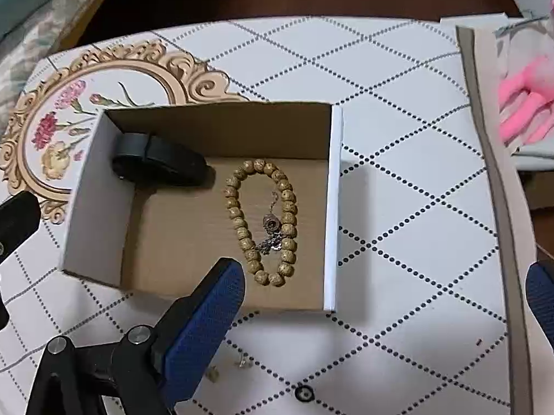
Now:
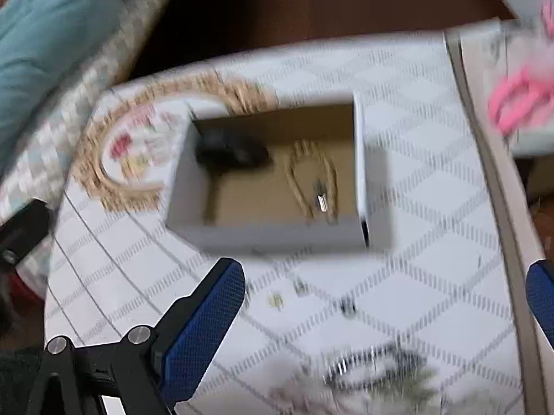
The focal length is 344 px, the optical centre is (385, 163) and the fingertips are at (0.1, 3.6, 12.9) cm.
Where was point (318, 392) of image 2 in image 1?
out of view
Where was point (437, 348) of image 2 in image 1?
out of view
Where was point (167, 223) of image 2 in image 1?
[67, 253]
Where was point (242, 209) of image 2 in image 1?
[170, 244]
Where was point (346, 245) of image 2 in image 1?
[304, 308]
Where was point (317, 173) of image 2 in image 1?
[271, 205]
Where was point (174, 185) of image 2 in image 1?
[76, 202]
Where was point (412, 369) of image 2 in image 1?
out of view
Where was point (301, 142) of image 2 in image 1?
[253, 156]
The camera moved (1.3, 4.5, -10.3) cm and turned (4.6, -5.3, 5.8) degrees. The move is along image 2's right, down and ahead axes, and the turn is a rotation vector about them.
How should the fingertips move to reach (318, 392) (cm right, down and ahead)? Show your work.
In image 1: out of view, so can't triangulate
Estimated depth ≈ 24.2 cm
Right of the camera ≈ -5.7 cm
Down from the camera ≈ 19.6 cm
From the fingertips = (right, down, depth) - fingertips = (-5.7, 19.6, 24.2) - (0.1, 3.6, 12.9) = (-5.8, 16.0, 11.3) cm
Between the fingers? no
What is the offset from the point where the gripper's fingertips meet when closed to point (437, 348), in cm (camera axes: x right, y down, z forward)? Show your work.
In image 1: out of view, so can't triangulate
Estimated depth ≈ 26.2 cm
Right of the camera ≈ 4.5 cm
Down from the camera ≈ 15.9 cm
From the fingertips = (right, down, depth) - fingertips = (4.5, 15.9, 26.2) - (0.1, 3.6, 12.9) = (4.4, 12.3, 13.3) cm
Between the fingers? no
